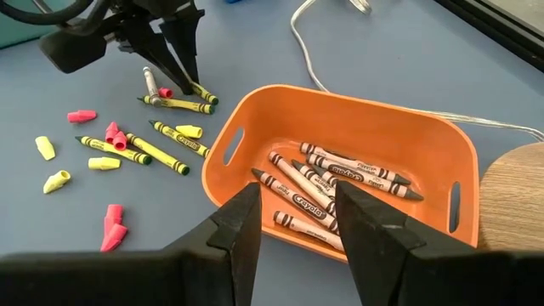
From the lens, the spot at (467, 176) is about 16.3 cm away.
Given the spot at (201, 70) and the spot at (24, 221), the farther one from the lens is the spot at (201, 70).
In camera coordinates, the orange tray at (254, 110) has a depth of 21.6 cm.
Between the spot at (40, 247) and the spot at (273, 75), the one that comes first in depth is the spot at (40, 247).
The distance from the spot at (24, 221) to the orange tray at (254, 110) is 21.7 cm.
